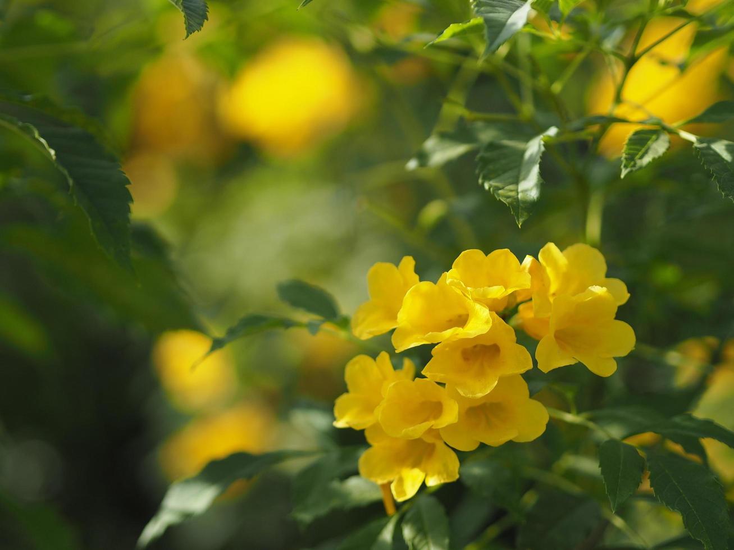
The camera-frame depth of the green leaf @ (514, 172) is four hundred thirty-one millimetres.
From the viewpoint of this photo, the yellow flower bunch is four hundred twenty-six millimetres away.
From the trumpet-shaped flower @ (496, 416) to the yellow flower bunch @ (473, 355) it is twenty-six millimetres.
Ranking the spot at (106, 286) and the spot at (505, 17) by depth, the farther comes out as the spot at (106, 286).
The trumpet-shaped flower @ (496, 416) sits four hundred twenty millimetres from the camera.
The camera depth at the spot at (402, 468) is four hundred thirty-one millimetres.
